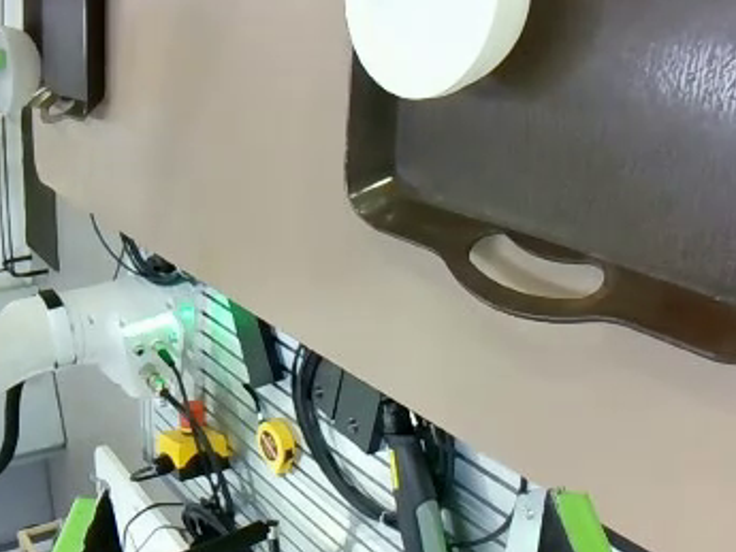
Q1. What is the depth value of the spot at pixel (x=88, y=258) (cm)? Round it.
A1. 397cm

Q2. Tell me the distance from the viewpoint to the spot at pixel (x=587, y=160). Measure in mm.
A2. 372mm

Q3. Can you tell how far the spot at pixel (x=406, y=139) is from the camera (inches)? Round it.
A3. 19in

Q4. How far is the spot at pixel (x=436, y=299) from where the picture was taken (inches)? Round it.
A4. 19in

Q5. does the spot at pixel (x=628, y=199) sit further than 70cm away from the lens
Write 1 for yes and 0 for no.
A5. 0

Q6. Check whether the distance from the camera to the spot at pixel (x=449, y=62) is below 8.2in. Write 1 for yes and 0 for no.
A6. 0

